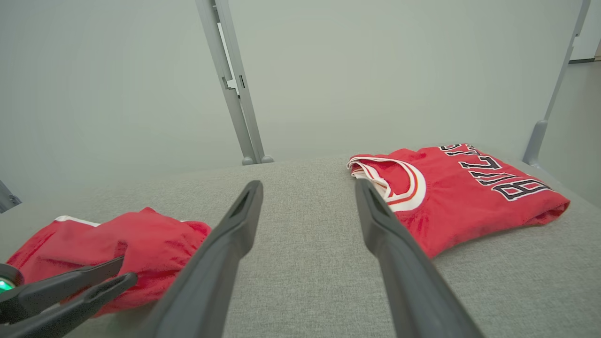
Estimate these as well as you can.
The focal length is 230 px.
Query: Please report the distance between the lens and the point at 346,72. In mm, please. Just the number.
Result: 648
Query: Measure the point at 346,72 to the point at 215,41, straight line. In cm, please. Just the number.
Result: 36.9
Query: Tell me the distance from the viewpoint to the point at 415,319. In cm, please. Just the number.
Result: 5.6
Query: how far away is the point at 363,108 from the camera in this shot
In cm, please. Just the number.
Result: 69.9
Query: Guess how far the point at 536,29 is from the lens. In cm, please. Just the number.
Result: 59.6
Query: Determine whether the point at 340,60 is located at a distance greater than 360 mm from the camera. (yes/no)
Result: Yes
